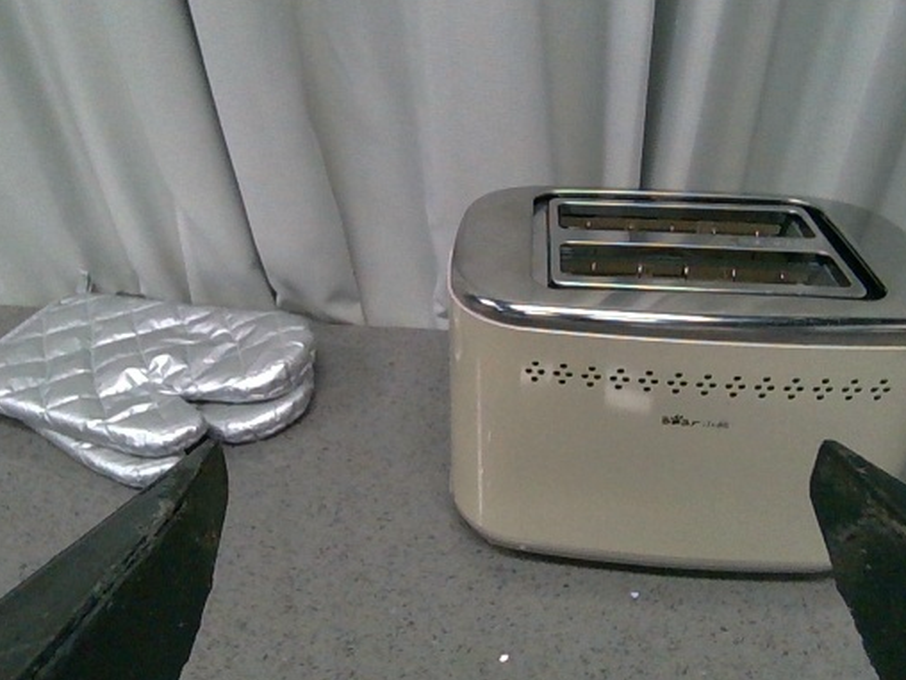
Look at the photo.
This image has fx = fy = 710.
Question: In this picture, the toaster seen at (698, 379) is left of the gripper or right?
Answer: Right

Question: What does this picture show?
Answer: A cream toaster with a metal top and a pair of silver quilted oven mitts sit on a speckled grey surface in front of a pale curtain, with dark gripper fingers at the lower edges.

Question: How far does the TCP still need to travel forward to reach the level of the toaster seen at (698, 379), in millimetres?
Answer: 190 millimetres

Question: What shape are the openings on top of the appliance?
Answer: They are long, narrow rectangles.

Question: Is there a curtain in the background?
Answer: Yes, a pale curtain hangs across the background.

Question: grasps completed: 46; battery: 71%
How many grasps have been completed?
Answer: 46 grasps

